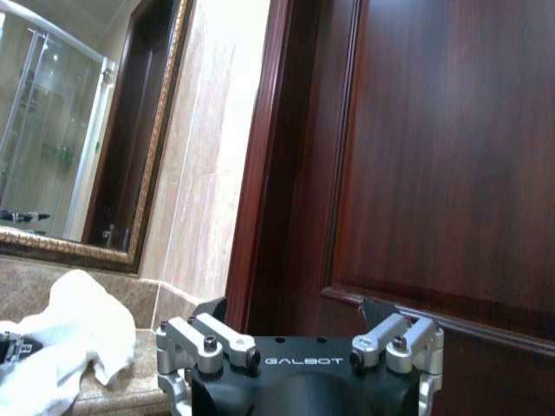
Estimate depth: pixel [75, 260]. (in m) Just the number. 0.758
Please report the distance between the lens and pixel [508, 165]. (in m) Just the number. 0.440
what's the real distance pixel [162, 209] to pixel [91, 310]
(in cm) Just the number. 43.4
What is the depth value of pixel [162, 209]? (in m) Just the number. 0.945
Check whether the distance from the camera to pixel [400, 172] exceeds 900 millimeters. no
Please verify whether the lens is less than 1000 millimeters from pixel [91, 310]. yes
